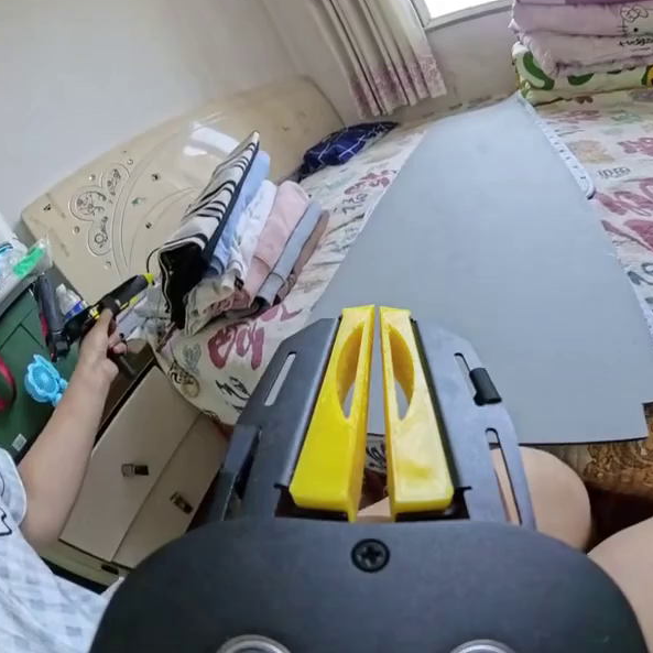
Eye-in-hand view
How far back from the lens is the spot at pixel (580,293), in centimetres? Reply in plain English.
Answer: The range from the camera to the spot at pixel (580,293) is 29.6 centimetres.
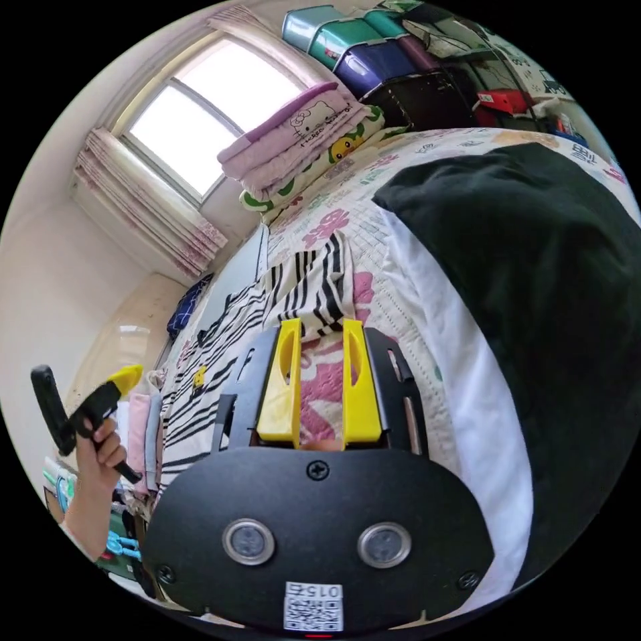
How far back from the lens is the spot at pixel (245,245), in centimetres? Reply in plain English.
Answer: The range from the camera to the spot at pixel (245,245) is 135.7 centimetres.
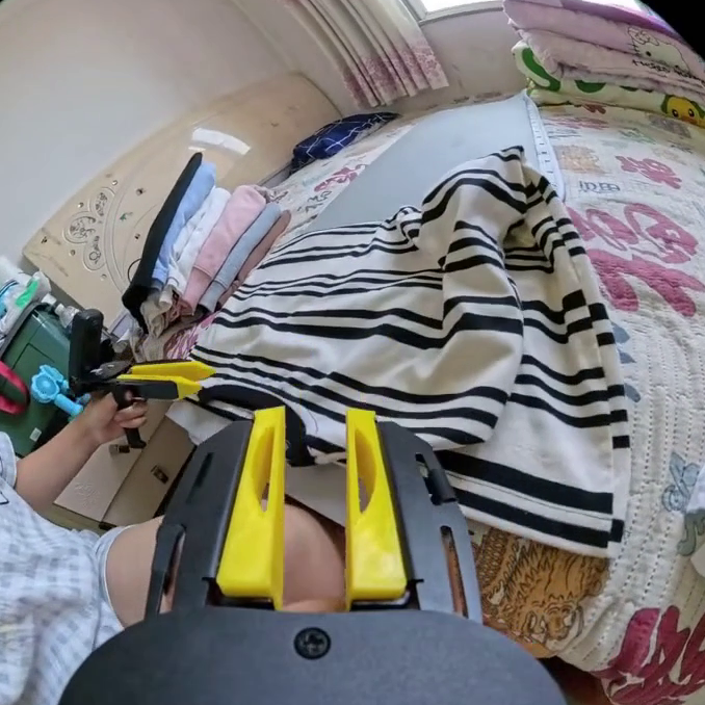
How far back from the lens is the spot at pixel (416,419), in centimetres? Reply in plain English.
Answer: The range from the camera to the spot at pixel (416,419) is 22.7 centimetres.
